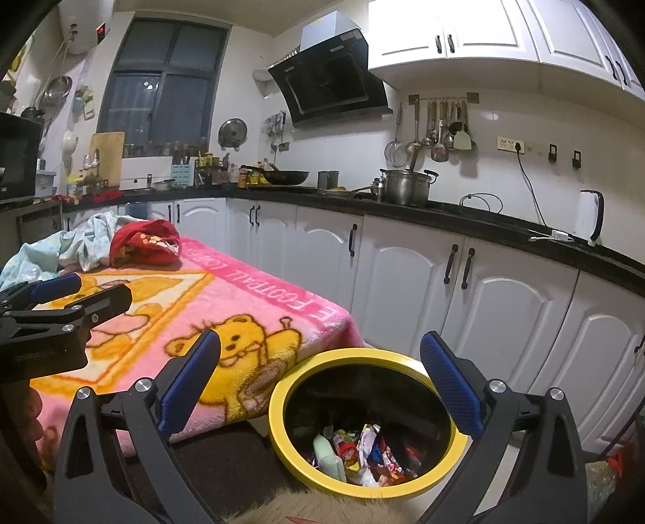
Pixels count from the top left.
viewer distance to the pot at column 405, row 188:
42.6 inches.
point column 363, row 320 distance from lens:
39.1 inches.
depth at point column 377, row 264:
35.7 inches.
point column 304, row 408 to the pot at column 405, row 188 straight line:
40.5 inches.
